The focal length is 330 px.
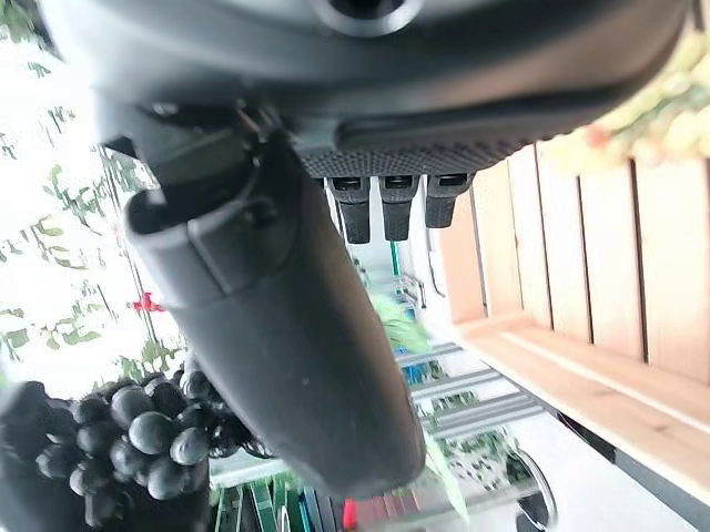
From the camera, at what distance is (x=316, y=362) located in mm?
71

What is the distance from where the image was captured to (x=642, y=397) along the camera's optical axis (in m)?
0.304

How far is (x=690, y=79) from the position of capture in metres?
0.236

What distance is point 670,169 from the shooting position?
264 millimetres

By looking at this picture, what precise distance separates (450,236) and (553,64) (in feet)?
1.599

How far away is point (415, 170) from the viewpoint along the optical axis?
0.089m

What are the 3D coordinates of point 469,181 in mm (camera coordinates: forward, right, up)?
(126, 44, 35)

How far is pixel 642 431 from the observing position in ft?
0.883

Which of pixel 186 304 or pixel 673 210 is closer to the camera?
pixel 186 304

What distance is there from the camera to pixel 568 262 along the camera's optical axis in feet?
1.298

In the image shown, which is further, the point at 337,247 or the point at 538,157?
the point at 538,157

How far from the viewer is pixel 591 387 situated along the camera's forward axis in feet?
1.120

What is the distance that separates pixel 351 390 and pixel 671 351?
1.181 ft

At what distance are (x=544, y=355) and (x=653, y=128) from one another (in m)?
0.277

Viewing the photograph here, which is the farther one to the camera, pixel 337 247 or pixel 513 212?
pixel 513 212

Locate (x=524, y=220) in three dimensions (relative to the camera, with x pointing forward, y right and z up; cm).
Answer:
(45.8, 23.7, 7.6)

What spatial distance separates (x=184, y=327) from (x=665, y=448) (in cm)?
34.9
